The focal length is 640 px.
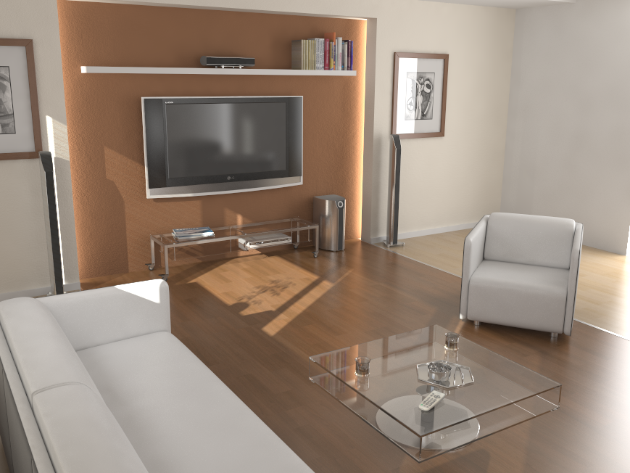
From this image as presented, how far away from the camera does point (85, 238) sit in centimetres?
557

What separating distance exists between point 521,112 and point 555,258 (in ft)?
10.3

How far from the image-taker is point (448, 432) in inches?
115

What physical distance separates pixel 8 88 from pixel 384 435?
378 centimetres

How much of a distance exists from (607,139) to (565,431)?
4.18 metres

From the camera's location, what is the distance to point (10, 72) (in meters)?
4.77

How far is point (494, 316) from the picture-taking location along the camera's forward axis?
14.7 ft

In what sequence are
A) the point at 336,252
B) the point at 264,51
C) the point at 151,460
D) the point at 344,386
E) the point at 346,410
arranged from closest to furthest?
the point at 151,460
the point at 344,386
the point at 346,410
the point at 264,51
the point at 336,252

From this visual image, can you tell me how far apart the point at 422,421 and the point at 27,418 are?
1575 mm

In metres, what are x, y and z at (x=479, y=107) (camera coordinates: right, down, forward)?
(1.89, -1.47, 7.34)

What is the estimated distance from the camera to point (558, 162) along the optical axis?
707 cm

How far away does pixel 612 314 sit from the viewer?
4902 millimetres

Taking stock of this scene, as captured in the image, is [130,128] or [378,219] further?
[378,219]

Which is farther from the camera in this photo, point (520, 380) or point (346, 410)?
point (346, 410)

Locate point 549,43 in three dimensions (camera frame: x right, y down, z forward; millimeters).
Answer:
(2558, -2111, 6987)

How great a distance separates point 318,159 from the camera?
21.8 ft

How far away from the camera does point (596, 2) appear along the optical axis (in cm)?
646

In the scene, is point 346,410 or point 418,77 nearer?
point 346,410

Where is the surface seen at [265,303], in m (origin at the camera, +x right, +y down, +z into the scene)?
(-0.39, 0.53, 5.07)

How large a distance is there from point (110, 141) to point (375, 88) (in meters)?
2.67

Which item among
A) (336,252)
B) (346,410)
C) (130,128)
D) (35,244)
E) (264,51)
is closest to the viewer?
(346,410)

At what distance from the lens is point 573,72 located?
6.77 meters

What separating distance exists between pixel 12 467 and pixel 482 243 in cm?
353
